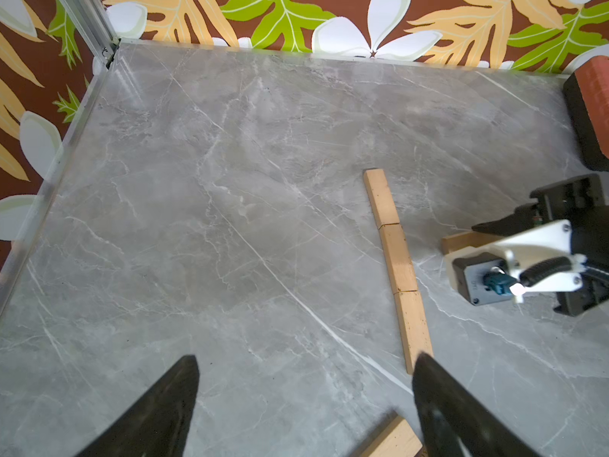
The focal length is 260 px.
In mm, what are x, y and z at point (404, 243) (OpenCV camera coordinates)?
(118, 16, 303)

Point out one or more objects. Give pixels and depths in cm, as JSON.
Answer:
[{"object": "red-orange tool case", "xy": [605, 114], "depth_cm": 37.5}, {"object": "column", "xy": [396, 269], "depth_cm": 29.0}]

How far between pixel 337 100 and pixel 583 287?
0.353 m

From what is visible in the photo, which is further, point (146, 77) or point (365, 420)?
point (146, 77)

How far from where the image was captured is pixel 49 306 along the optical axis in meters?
0.260

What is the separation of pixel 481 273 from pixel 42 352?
0.398m

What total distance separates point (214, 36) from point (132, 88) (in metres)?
0.172

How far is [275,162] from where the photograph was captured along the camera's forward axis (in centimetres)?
35.0

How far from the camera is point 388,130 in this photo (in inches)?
15.34

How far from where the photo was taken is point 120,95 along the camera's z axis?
373mm

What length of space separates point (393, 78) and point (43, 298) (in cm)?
55.0

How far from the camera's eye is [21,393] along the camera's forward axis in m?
0.232

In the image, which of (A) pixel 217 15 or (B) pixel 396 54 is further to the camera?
(B) pixel 396 54

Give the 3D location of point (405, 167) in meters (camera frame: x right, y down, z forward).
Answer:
(0.144, -0.081, 0.365)

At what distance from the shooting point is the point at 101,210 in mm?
304

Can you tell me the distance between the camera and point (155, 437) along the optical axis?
0.233 ft

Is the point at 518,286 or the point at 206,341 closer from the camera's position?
the point at 518,286

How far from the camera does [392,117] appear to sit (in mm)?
401
